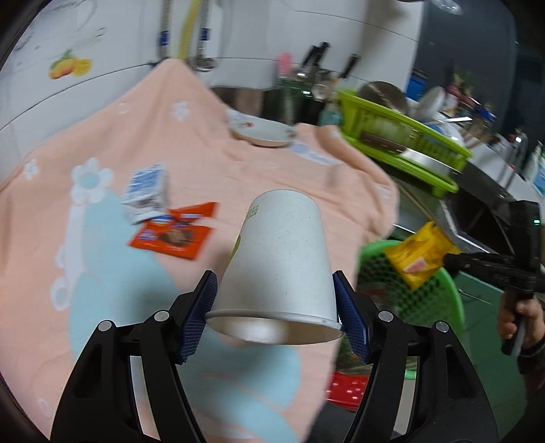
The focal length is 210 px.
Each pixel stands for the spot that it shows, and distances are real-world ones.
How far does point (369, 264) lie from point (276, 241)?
337mm

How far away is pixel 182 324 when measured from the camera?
0.069 metres

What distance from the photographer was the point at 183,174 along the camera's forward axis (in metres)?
0.369

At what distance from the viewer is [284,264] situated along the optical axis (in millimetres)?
97

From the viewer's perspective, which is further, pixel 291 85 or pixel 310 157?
pixel 291 85

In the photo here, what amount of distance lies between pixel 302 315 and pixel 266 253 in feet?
0.124

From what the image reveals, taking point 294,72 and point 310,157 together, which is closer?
point 310,157

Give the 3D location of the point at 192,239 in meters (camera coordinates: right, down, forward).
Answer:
(-0.105, 0.025, 0.254)

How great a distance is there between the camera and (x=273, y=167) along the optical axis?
0.419 m

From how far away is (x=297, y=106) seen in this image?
0.630 metres

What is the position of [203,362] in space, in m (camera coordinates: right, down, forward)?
(-0.068, 0.136, 0.159)

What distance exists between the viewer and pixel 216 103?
0.463 metres

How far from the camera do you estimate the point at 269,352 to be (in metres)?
0.178

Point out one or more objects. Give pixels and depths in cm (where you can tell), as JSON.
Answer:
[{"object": "small blue-and-white carton", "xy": [146, 198], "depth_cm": 24.9}, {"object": "white paper cup", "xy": [279, 266], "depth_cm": 9.6}, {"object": "peach towel", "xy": [238, 177], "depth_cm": 37.7}, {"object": "orange wrapper", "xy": [174, 235], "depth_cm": 25.5}, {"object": "basket", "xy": [453, 296]}, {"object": "yellow wrapper", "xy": [421, 254], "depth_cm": 23.2}]

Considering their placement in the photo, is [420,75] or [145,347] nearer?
[145,347]

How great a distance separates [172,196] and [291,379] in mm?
315

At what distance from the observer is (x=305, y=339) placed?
12.2 centimetres

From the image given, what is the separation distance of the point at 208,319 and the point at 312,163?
1.460ft
